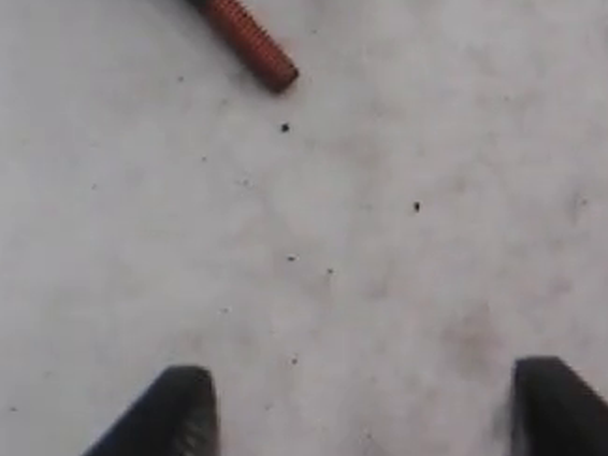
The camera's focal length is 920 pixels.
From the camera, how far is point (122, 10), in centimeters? 22.1 cm
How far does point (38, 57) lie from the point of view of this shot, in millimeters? 216 mm
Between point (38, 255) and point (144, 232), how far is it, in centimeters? 2.4 cm
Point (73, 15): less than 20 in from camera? yep
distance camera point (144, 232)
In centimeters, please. 21.8 cm
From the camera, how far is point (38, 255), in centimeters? 21.2 cm
